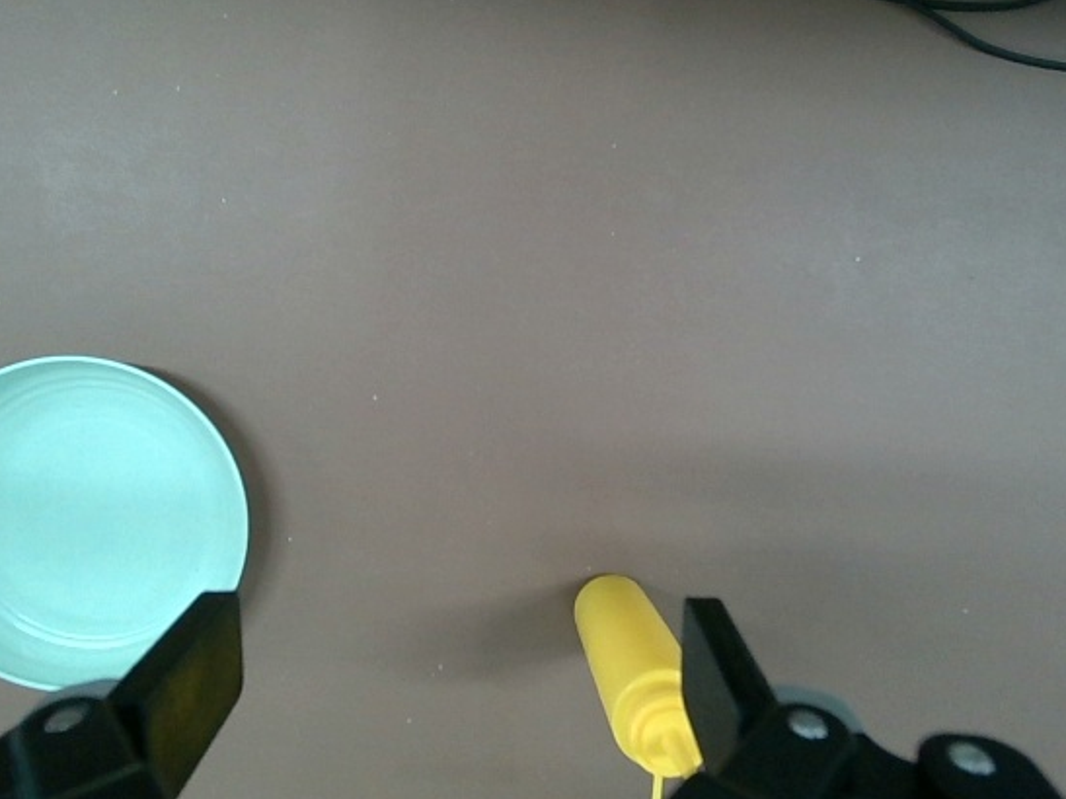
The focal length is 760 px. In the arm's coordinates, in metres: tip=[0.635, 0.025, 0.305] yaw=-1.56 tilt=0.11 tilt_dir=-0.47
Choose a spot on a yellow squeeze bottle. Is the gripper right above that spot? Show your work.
Yellow squeeze bottle: pixel (632, 647)
Going straight down, the gripper lands at: (470, 426)
Offset right in the picture ≈ 0.080 m
Offset up in the picture ≈ -0.102 m
Picture right, in the arm's axes = (cos(yaw), sin(yaw)) = (cos(-1.56), sin(-1.56)) = (0.011, -1.000)
Picture up, in the arm's axes = (-sin(yaw), cos(yaw)) = (1.000, 0.011)
Move = offset right × picture right + offset up × picture up = 0.080 × (0.011, -1.000) + (-0.102) × (1.000, 0.011) = (-0.101, -0.081) m
Target = tip + move = (0.635, 0.025) + (-0.101, -0.081) = (0.534, -0.056) m
Distance to move = √((-0.101)² + (-0.081)²) = 0.129 m
Lined up (within 0.02 m)? 0.129 ≥ 0.02, so no
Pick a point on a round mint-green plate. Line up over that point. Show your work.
Round mint-green plate: pixel (73, 505)
Going straight down, the gripper lands at: (470, 426)
Offset right in the picture ≈ -0.241 m
Offset up in the picture ≈ -0.043 m
Picture right, in the arm's axes = (cos(yaw), sin(yaw)) = (cos(-1.56), sin(-1.56)) = (0.011, -1.000)
Picture up, in the arm's axes = (-sin(yaw), cos(yaw)) = (1.000, 0.011)
Move = offset right × picture right + offset up × picture up = -0.241 × (0.011, -1.000) + (-0.043) × (1.000, 0.011) = (-0.046, 0.241) m
Target = tip + move = (0.635, 0.025) + (-0.046, 0.241) = (0.589, 0.266) m
Distance to move = √((-0.046)² + 0.241²) = 0.245 m
Lined up before moving (within 0.02 m)? 0.245 ≥ 0.02, so no
